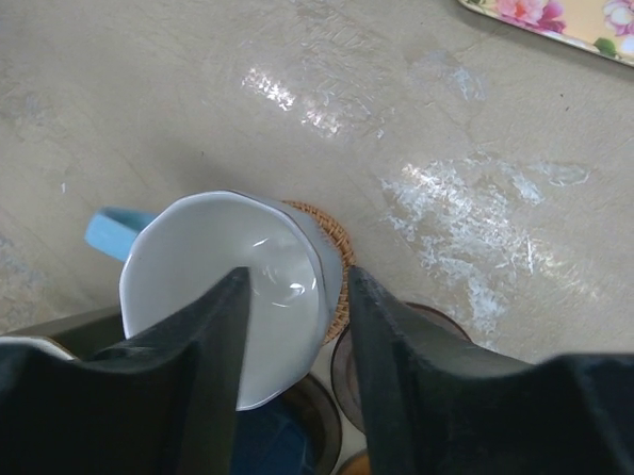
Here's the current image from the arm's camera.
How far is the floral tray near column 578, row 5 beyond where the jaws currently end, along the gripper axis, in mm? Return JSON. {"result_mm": 163}
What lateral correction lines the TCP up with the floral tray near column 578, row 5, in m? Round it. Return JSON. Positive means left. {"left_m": -0.16}
